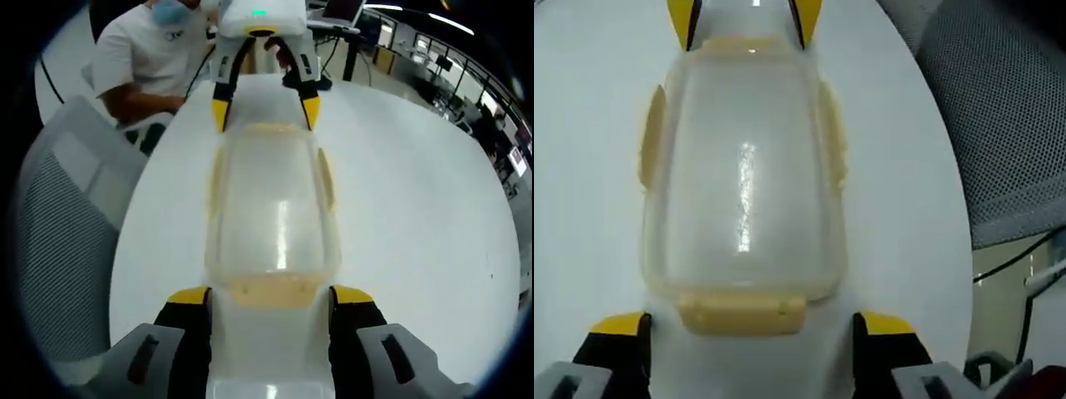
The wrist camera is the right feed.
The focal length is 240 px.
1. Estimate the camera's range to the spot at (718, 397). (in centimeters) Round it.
10
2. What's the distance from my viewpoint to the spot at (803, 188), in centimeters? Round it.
14
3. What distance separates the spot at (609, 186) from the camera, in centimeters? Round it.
12
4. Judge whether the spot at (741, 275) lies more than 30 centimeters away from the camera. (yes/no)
no
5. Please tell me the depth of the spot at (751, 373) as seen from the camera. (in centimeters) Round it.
11
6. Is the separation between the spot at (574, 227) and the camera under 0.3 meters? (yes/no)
yes
